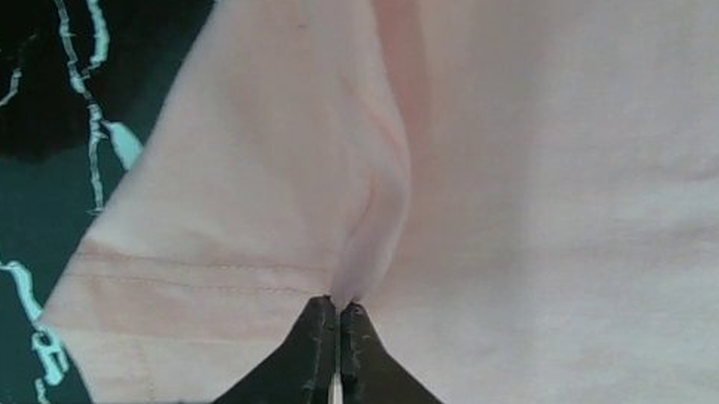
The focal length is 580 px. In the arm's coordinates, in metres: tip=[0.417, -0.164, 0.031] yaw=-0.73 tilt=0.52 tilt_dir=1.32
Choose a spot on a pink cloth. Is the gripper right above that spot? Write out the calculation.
Pink cloth: at (529, 104)
Where the gripper would land: (355, 292)
Gap right in the picture ~ 0.041 m
Gap up in the picture ~ 0.055 m
Picture right, in the arm's axes = (cos(yaw), sin(yaw)) = (cos(-0.73), sin(-0.73)) = (0.745, -0.667)
Picture up, in the arm's axes = (-sin(yaw), cos(yaw)) = (0.667, 0.745)
Move = gap right * picture right + gap up * picture up = 0.041 * (0.745, -0.667) + 0.055 * (0.667, 0.745) = (0.067, 0.014) m
New position = tip + move = (0.417, -0.164) + (0.067, 0.014) = (0.484, -0.150) m
Distance to move = sqrt(0.067**2 + 0.014**2) = 0.068 m
Lined up (within 0.02 m)? 0.068 >= 0.02, so no
